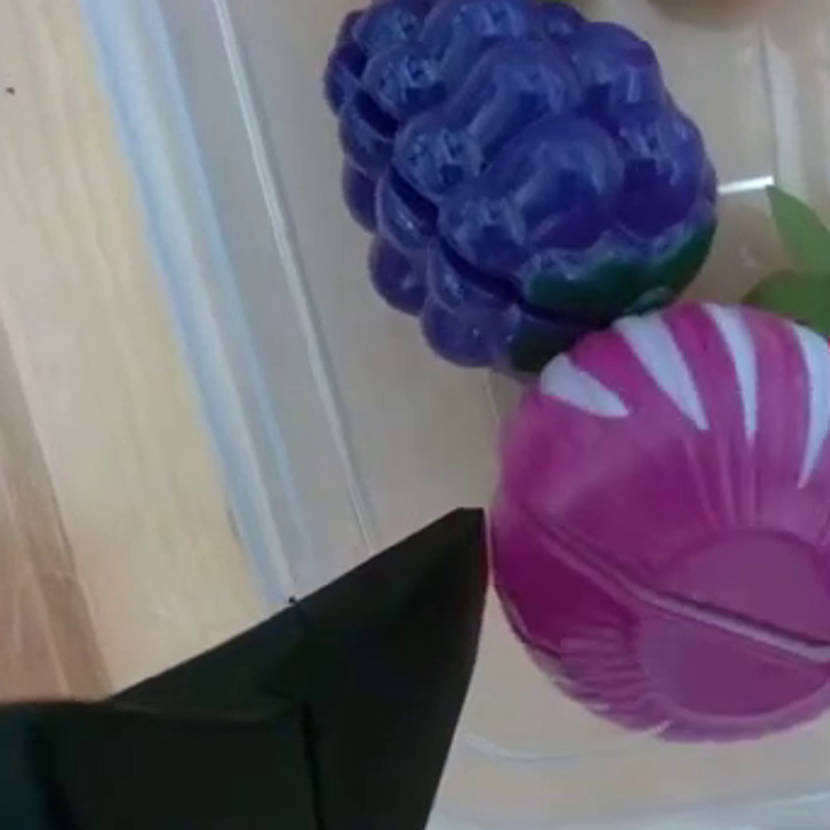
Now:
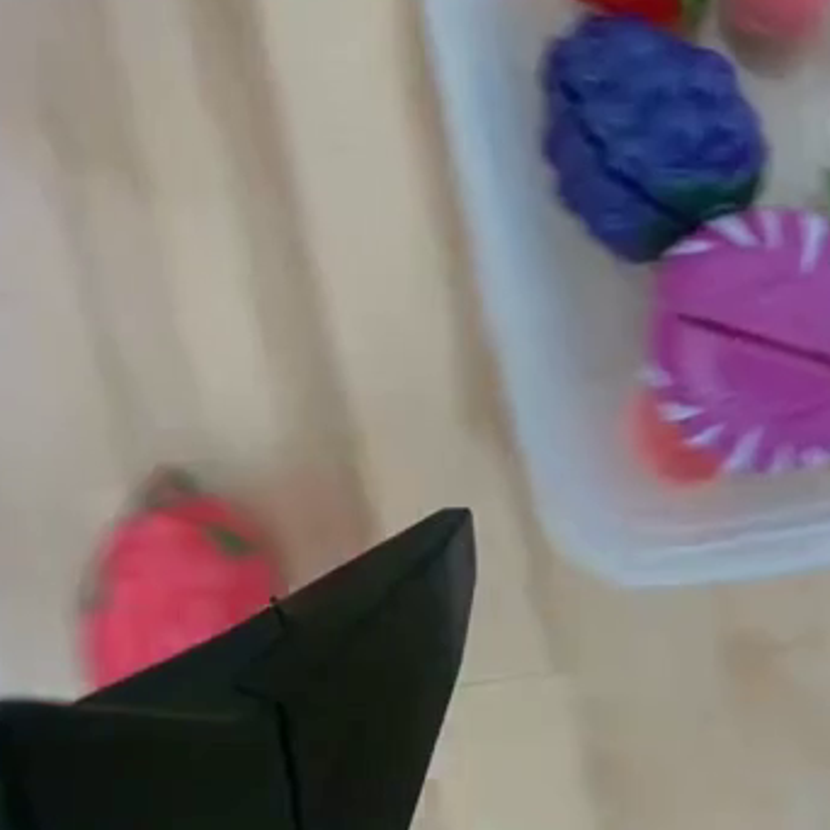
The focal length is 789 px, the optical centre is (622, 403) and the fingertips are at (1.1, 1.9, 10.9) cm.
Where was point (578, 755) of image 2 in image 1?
out of view
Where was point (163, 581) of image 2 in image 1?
out of view
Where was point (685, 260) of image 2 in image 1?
[580, 423]
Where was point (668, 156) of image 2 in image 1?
[552, 222]
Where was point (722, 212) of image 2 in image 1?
[644, 308]
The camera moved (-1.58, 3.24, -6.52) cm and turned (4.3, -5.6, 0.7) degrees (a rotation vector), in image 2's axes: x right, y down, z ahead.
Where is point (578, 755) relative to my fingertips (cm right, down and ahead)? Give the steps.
Same point in image 1: out of view, so can't triangulate
Estimated depth ≈ 23.1 cm
Right of the camera = (x - centre x) * depth / focal length = (578 - 622) * 23.1 / 789 = -1.3 cm
Down from the camera = (y - centre y) * depth / focal length = (755 - 403) * 23.1 / 789 = 10.3 cm
From the fingertips = (right, down, depth) - fingertips = (-1.3, 10.3, 23.1) - (1.1, 1.9, 10.9) = (-2.4, 8.4, 12.2) cm
Would closing now pinch that exact spot? no
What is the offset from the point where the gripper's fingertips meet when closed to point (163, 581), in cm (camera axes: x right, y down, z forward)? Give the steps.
Same point in image 1: out of view, so can't triangulate
Estimated depth ≈ 20.2 cm
Right of the camera ≈ -11.9 cm
Down from the camera ≈ 4.6 cm
From the fingertips = (right, down, depth) - fingertips = (-11.9, 4.6, 20.2) - (1.1, 1.9, 10.9) = (-13.0, 2.7, 9.3) cm
Would closing now pinch that exact spot? no
